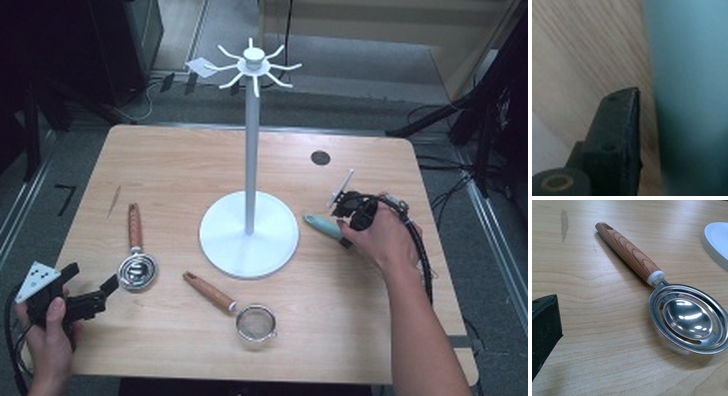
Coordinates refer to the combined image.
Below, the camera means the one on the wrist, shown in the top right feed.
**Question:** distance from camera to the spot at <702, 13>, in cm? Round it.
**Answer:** 8 cm

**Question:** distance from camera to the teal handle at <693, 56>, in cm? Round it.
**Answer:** 8 cm

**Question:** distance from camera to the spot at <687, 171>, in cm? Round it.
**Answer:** 9 cm

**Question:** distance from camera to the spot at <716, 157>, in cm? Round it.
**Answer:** 9 cm

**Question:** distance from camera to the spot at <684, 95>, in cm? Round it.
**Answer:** 8 cm

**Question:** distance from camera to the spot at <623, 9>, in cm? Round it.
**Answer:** 11 cm

